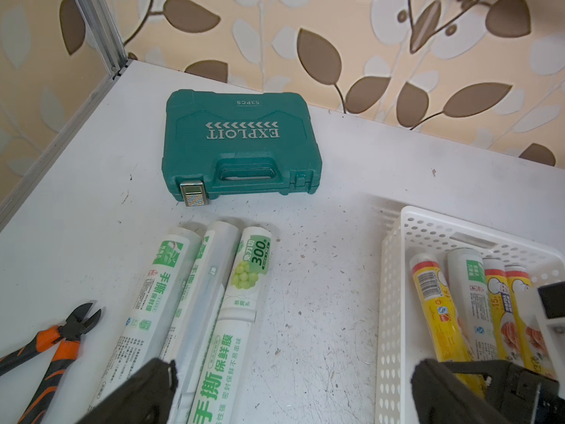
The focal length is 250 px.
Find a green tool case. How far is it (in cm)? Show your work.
Position in the image: (240, 145)
Edges: (163, 147), (317, 147)
Size in the image = 317 - 163 = 154 px
Actual size ~ 23.9 cm
Depth = focal length * actual size / size in the image = 250 * 23.9 / 154 = 38.8 cm
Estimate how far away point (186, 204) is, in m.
0.386
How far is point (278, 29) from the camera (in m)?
0.476
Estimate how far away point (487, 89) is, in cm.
50.6
